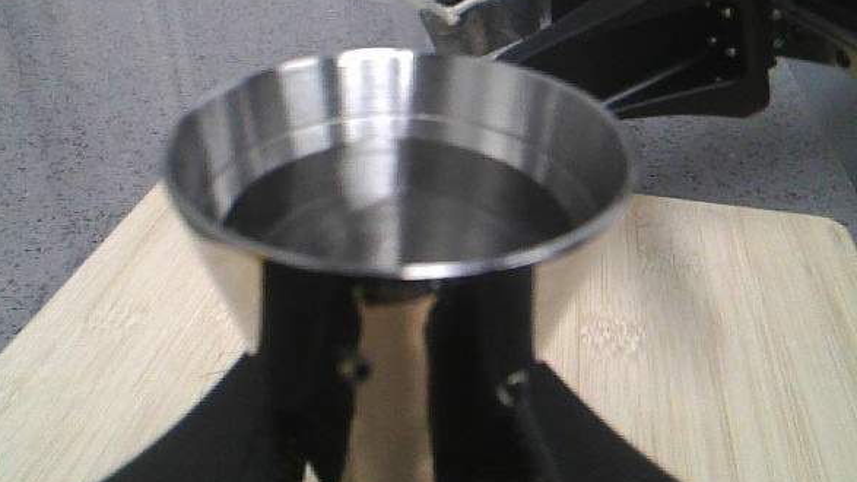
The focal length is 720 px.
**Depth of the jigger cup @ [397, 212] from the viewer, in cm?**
10.1 centimeters

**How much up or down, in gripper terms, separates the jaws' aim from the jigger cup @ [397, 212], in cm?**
up: 2.7 centimeters

